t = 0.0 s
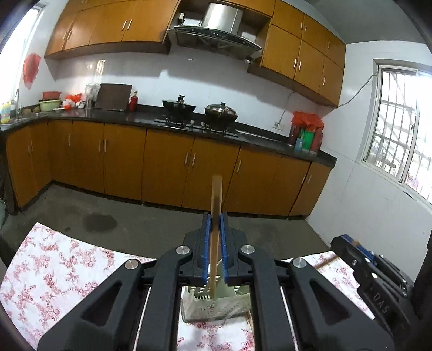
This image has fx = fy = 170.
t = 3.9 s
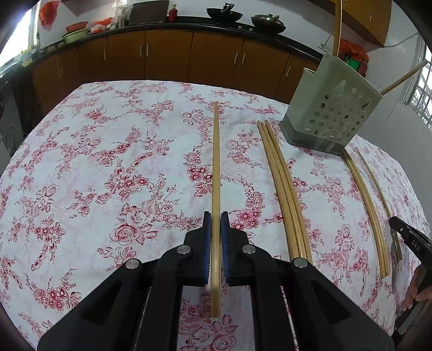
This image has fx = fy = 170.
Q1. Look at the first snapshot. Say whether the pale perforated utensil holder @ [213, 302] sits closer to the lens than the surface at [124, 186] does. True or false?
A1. True

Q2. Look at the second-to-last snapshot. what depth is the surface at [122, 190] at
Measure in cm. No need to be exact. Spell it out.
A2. One hundred thirty-four centimetres

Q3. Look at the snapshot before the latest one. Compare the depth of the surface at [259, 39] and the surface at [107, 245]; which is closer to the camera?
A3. The surface at [107, 245]

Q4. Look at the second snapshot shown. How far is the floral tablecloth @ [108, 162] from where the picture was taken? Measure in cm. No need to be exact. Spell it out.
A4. Fifteen centimetres

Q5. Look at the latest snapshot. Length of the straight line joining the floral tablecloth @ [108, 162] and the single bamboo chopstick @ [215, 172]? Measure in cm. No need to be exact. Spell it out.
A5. Eleven centimetres

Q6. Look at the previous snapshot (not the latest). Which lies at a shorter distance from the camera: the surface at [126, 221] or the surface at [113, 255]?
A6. The surface at [113, 255]

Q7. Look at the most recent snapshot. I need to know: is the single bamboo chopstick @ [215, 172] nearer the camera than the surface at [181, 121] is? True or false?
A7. True

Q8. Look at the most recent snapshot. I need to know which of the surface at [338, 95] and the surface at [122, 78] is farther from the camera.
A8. The surface at [122, 78]

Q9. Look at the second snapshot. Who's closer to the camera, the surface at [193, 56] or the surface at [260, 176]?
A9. The surface at [260, 176]

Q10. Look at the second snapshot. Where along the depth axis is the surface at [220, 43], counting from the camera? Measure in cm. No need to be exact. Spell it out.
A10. Ninety-five centimetres

